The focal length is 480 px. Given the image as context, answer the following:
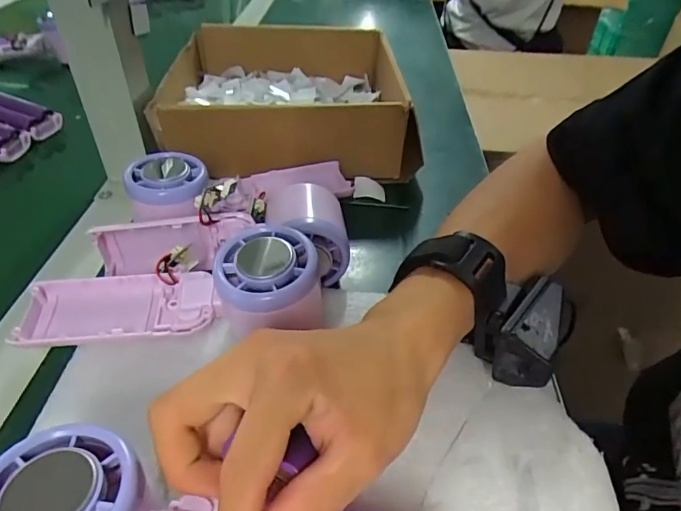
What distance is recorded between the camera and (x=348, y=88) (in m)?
0.536

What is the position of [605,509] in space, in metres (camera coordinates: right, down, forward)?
(0.121, 0.116, 0.218)

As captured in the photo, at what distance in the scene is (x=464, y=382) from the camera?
27.0 cm

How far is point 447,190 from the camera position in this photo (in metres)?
0.423

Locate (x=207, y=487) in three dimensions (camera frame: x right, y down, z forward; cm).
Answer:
(-5.0, 8.7, 17.9)

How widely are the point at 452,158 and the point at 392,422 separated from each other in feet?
1.087

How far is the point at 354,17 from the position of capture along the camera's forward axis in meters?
0.970

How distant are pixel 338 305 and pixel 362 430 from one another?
12.7 cm

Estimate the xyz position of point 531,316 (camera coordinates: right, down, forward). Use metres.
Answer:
(0.102, 0.032, 0.255)

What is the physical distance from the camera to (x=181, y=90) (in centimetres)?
45.6

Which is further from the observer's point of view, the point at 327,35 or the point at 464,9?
the point at 464,9

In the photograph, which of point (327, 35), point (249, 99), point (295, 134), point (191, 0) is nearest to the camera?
point (295, 134)

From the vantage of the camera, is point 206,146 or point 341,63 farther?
point 341,63

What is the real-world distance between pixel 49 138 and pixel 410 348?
17.12 inches

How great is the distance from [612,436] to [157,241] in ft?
1.138

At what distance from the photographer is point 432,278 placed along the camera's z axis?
25.3 centimetres

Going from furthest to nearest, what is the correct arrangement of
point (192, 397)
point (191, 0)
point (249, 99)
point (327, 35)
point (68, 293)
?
point (191, 0) → point (327, 35) → point (249, 99) → point (68, 293) → point (192, 397)

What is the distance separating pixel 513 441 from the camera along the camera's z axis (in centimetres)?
24.2

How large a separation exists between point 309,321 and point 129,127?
23.0 cm

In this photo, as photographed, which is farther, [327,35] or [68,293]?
[327,35]

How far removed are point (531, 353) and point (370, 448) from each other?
0.340ft

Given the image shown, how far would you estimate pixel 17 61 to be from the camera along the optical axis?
0.601m

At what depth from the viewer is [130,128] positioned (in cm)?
38.3
